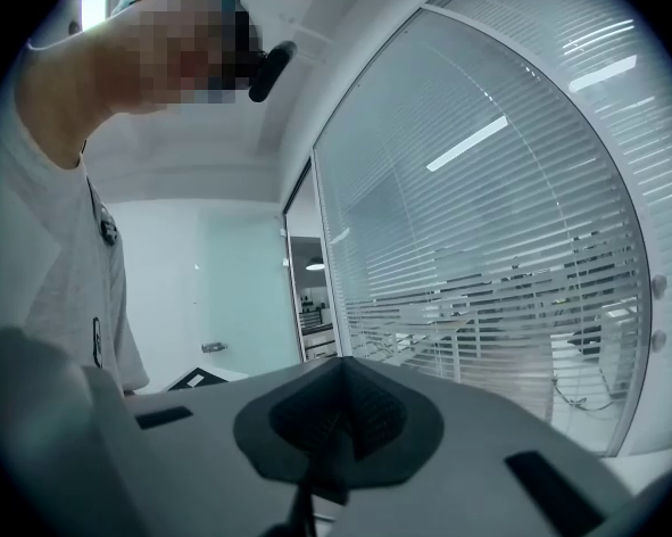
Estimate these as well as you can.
[INFO] point x=300, y=164 depth value (metres): 1.2
[INFO] point x=484, y=240 depth value (metres): 0.3
[INFO] z offset point x=309, y=313 from point x=272, y=139 (metres): 1.7
[INFO] camera range to point x=365, y=323 (metres): 0.7
